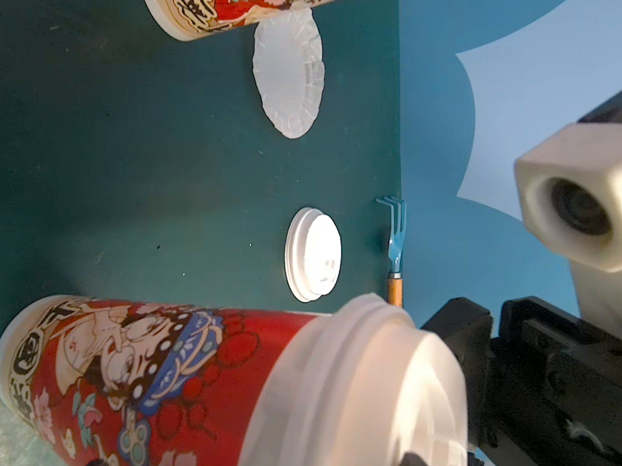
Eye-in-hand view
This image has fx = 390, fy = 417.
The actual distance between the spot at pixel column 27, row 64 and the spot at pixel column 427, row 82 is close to 64.1 centimeters.
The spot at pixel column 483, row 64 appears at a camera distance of 66.5 centimeters.
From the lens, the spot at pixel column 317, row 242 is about 39.8 centimeters away.
